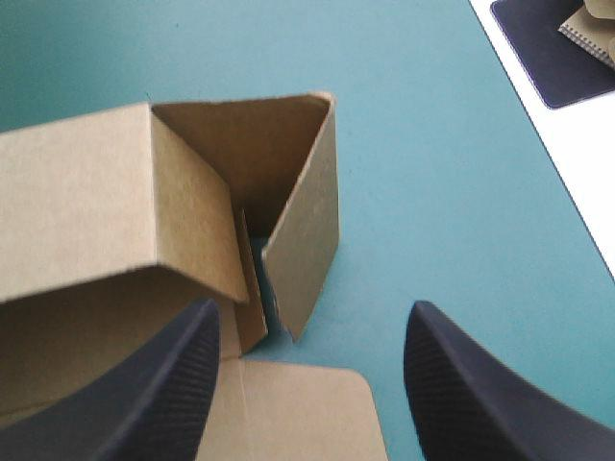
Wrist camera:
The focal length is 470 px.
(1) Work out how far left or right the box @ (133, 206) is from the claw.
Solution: Left by 3.3 in
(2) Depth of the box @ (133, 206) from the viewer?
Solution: 8.8 in
